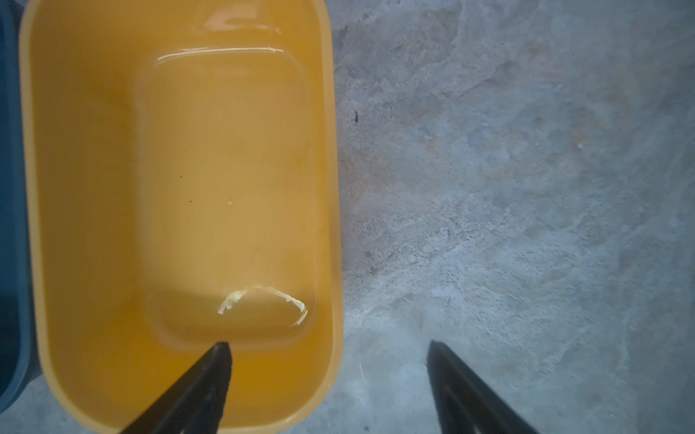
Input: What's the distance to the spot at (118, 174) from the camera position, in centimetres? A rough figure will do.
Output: Its depth is about 17 cm.
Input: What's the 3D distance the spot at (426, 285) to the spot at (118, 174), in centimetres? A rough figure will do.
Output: It comes to 24 cm.
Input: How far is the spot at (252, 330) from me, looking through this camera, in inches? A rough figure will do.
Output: I'd say 8 in.
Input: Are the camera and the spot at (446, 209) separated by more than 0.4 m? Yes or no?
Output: no
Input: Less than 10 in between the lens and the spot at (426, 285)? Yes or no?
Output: yes
